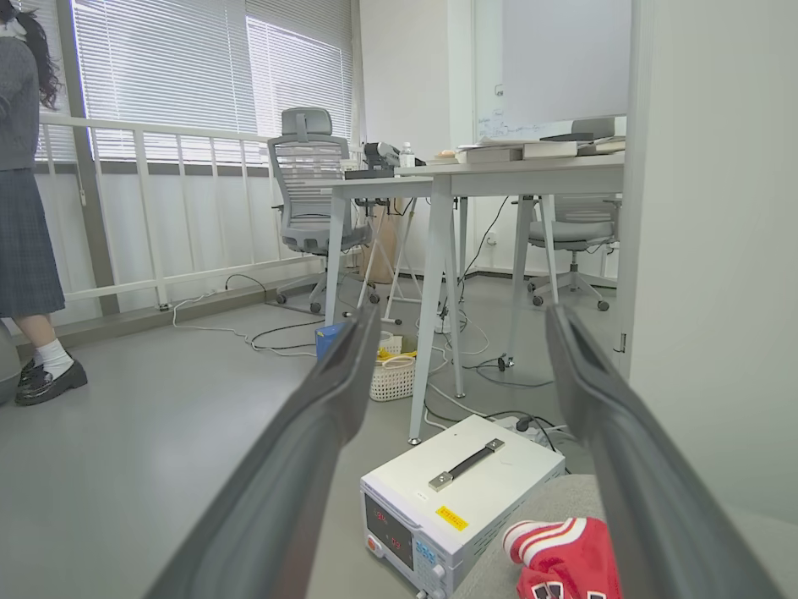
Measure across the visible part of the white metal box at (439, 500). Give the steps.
Physical span ~ 36.1 cm
Opposite edges: (385, 561), (507, 427)
Span in the image = sqrt((507 - 385)**2 + (561 - 427)**2) = 181 px
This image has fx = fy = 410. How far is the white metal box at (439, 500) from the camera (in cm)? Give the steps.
Depth = focal length * physical span / span in the image = 410 * 36.1 / 181 = 81.8 cm
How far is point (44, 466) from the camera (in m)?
1.09
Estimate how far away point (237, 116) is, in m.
2.48
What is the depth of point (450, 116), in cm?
284.5
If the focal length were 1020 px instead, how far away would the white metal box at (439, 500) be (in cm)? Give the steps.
Depth = focal length * physical span / span in the image = 1020 * 36.1 / 181 = 203.4 cm
